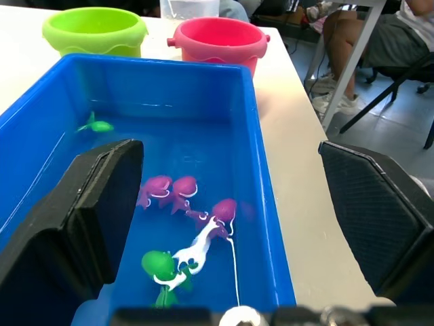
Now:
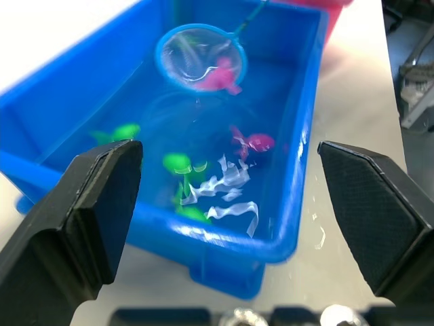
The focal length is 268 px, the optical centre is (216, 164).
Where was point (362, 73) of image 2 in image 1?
[287, 108]
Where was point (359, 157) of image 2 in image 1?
on the gripper
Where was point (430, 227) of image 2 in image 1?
on the gripper
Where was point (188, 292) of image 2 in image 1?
out of view
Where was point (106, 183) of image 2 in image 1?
on the gripper
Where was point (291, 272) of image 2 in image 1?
out of view
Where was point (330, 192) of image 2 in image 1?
on the gripper
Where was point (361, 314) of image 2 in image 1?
on the gripper
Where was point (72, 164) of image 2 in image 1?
on the gripper
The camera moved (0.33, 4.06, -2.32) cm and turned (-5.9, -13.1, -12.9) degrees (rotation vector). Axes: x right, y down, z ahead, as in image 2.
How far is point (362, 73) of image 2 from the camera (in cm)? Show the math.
Match in image 1: (287, 108)
Lens distortion: small
Without the rotation = (287, 108) rotated by (5.9, 13.1, 12.9) degrees = (377, 99)
Shift in y = 99 − 73 = 26 px
Pixels from centre = 99 − 164 = -65 px
Depth = (focal length × move down − pixels from centre × move ahead) ÷ shift = (268 × 4.06 − (-65) × (-2.32)) ÷ 26 = (1088.08 − 150.8) ÷ 26 = 937.28 ÷ 26 = 36.0 cm
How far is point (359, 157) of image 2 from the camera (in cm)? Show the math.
Match in image 1: it moves with the camera, so can't triangulate
Estimated depth ≈ 7.5 cm
